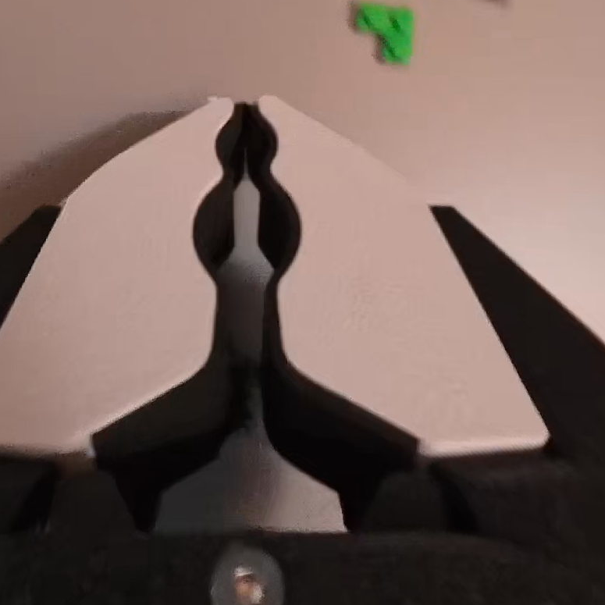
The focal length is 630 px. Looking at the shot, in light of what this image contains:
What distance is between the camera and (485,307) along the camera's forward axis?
84 millimetres

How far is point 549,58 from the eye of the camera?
0.559 ft

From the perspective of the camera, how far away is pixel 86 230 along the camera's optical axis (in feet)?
0.29

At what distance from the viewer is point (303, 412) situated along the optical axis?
7.5 cm

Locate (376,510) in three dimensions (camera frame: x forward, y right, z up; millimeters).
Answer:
(65, 6, -17)

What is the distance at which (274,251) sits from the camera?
10.6cm

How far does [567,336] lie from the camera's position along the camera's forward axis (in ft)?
0.27

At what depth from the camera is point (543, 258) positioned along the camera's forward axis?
0.579ft

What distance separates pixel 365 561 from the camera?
2.30 inches

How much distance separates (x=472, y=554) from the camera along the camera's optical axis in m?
0.06
